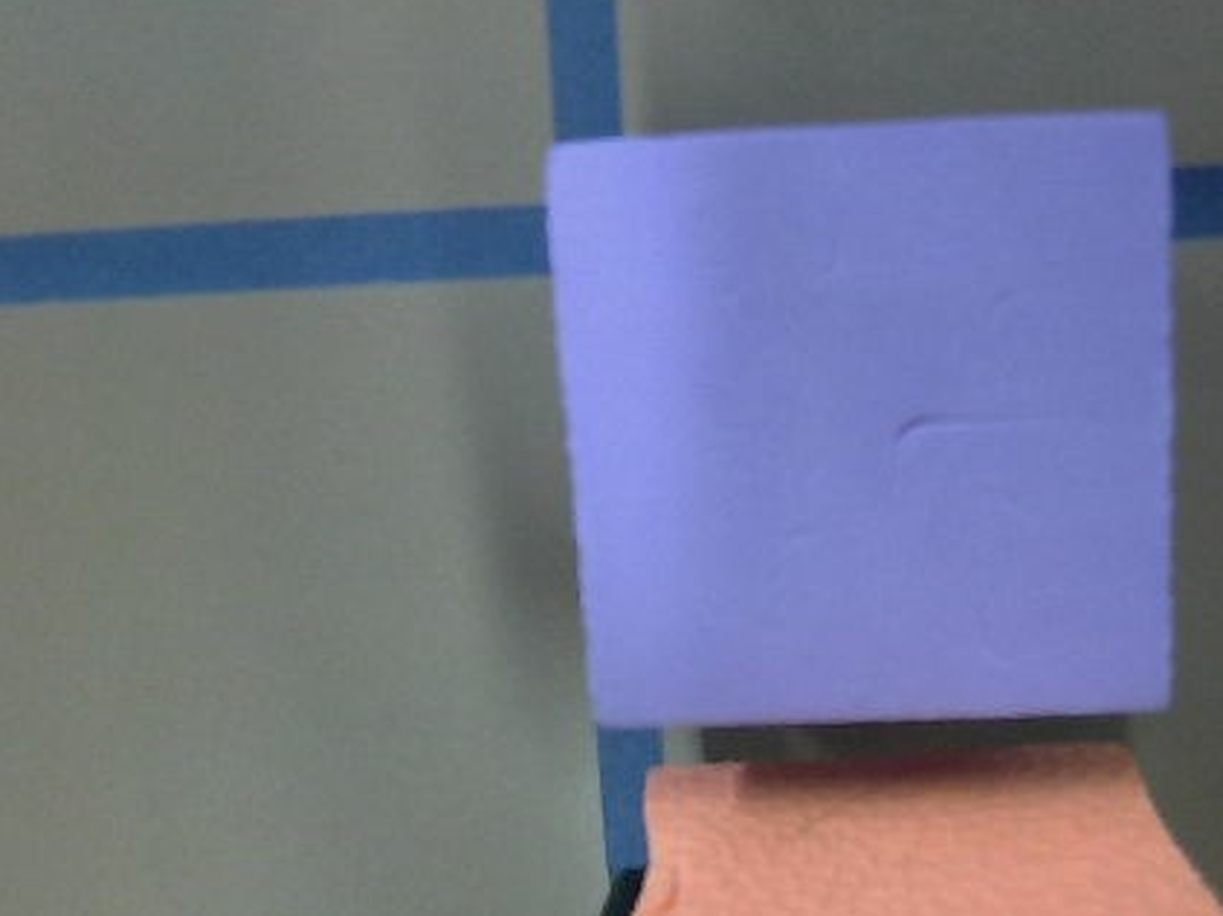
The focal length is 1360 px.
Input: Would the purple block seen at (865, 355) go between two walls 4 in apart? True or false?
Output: true
